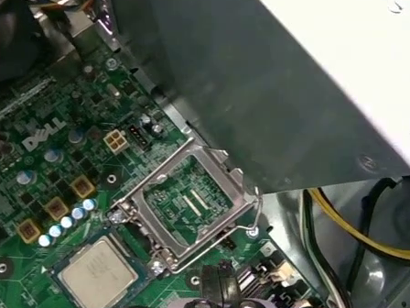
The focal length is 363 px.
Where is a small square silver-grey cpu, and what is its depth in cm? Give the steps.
Pixel: (97, 275)
Opposite edges: (71, 296), (125, 257)
Apparent size = sqrt((125 - 71)^2 + (296 - 257)^2) = 67 px
Real size ≈ 3.4 cm
Distance from the camera = focal length * real size / apparent size = 363 * 3.4 / 67 = 18.4 cm
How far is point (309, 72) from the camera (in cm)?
8.9
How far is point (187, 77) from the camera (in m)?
0.171
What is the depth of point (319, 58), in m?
0.084
